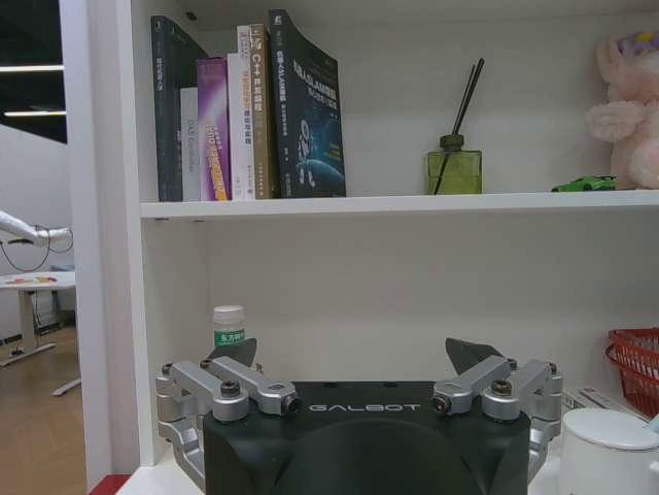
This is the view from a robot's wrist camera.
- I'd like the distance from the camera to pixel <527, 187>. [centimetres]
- 53.6 centimetres
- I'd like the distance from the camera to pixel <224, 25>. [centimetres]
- 70.3 centimetres
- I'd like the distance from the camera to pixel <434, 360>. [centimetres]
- 73.9 centimetres
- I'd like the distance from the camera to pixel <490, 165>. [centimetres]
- 71.6 centimetres
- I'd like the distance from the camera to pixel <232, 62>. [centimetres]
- 50.1 centimetres
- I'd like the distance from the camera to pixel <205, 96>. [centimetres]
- 56.0 centimetres
